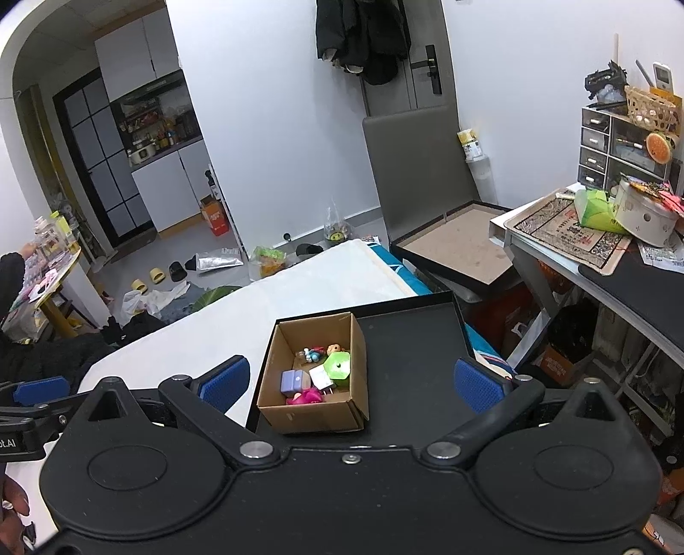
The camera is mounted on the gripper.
Pixel x=291, y=526 and pixel x=244, y=106 differ in depth, and the closer of them is pixel x=291, y=526.
As far as I can tell, pixel x=440, y=343 is 0.6 m from the camera.
Pixel x=144, y=151 appears at a camera distance of 2.2 m.
Of pixel x=524, y=202 and pixel x=120, y=127, the more remote from the camera is pixel x=120, y=127.
Straight-line distance, pixel x=107, y=100 to pixel x=144, y=151: 0.9 m.
Seen from the camera, pixel x=107, y=100 lies at a depth of 2.1 m.
The distance of pixel x=291, y=526 from pixel x=440, y=343 is about 0.6 m.
